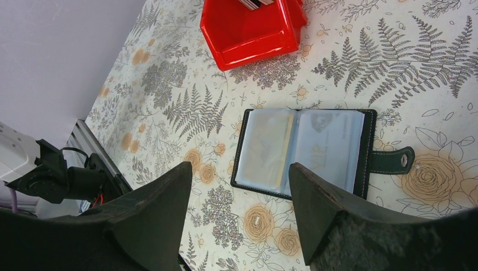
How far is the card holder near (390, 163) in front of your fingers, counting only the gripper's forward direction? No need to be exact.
4 cm
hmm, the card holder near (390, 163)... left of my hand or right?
right
